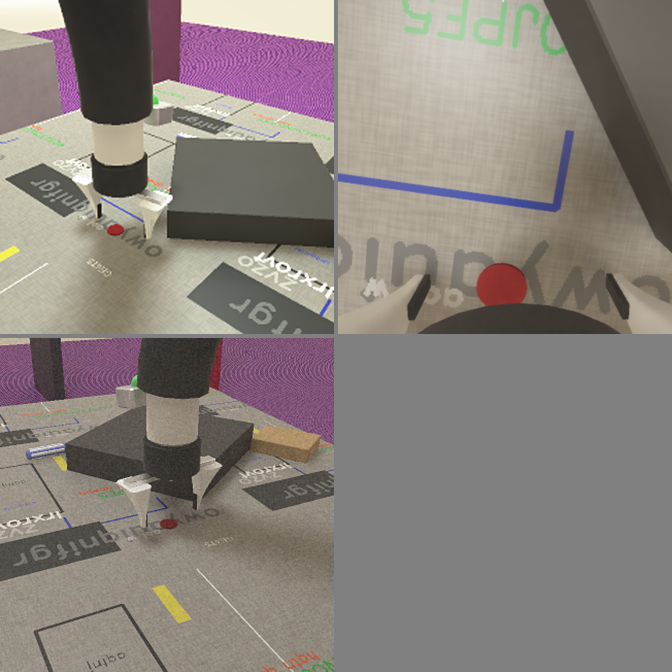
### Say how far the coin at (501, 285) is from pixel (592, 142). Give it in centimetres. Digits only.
7.0

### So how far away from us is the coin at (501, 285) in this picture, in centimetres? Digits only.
13.2

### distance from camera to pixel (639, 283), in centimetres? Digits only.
13.2

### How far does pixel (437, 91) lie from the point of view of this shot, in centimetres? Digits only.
12.0

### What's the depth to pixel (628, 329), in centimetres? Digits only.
13.6

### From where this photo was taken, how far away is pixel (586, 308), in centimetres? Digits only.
13.5

